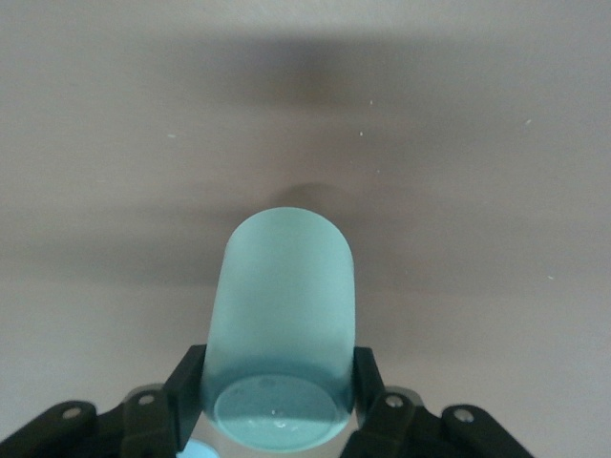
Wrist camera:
- Say the depth of the mint green cup at (284,305). Use centimetres.
- 13.1 centimeters
- Quick one: depth of the spot at (114,372) (centimetres)?
- 32.1 centimeters
- I wonder if the spot at (131,110) is further away from the camera than the spot at (388,343). (yes/no)
- No
- how far apart the spot at (388,343) and the mint green cup at (284,305)
Use centimetres.
- 18.7 centimeters
- Can you tell if the spot at (324,41) is more than 40 centimeters away from the camera? (yes/no)
- No
- Figure out the depth difference between the spot at (202,191) and the closer spot at (477,52)
Use centimetres.
- 4.4 centimeters
- distance from the spot at (324,41) to the spot at (477,52) (centimetres)?
- 7.8 centimeters
